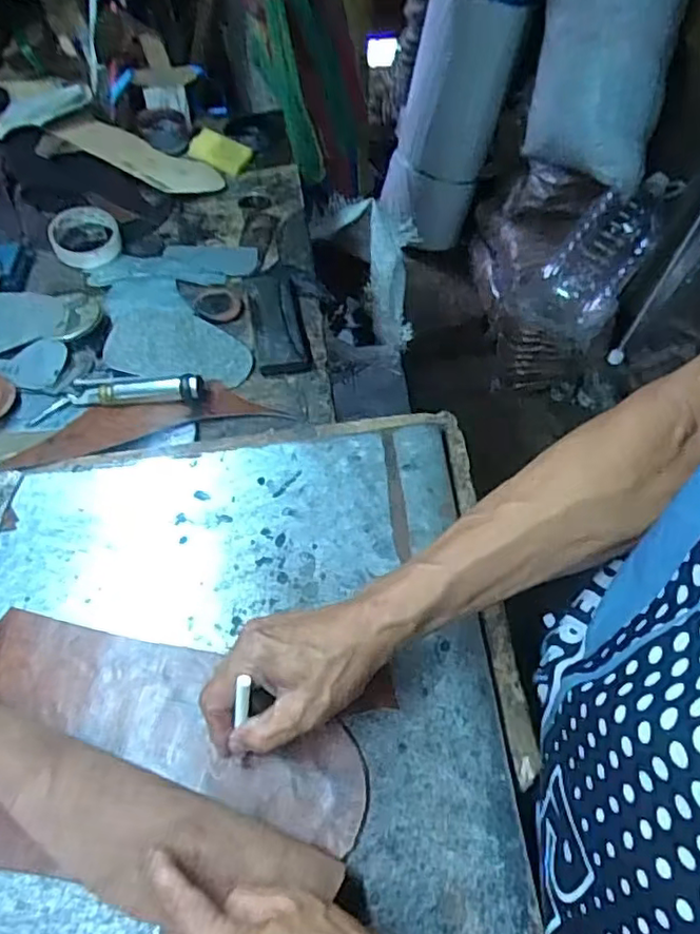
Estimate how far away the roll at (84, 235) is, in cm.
85.1
